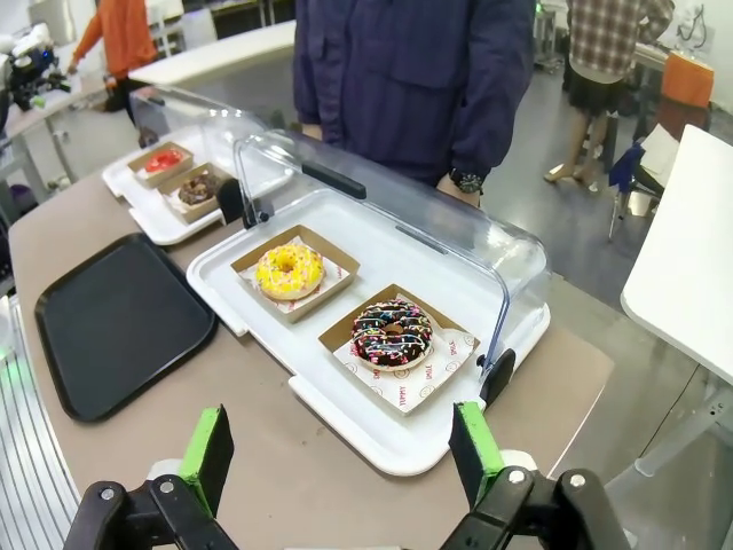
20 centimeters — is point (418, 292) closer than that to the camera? No
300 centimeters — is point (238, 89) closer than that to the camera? Yes
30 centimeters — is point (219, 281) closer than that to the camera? No
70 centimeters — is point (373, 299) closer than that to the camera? Yes
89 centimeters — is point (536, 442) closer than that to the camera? Yes
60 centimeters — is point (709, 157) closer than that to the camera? No
